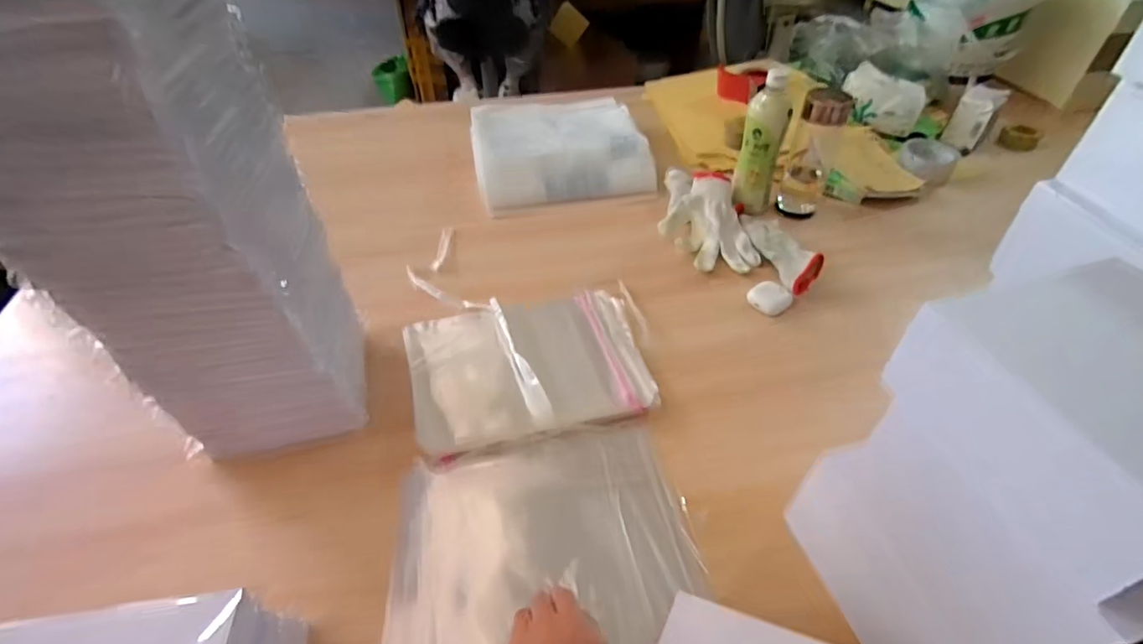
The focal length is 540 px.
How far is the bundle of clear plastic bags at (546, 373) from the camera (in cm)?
62.5
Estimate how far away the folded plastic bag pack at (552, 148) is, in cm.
99.0
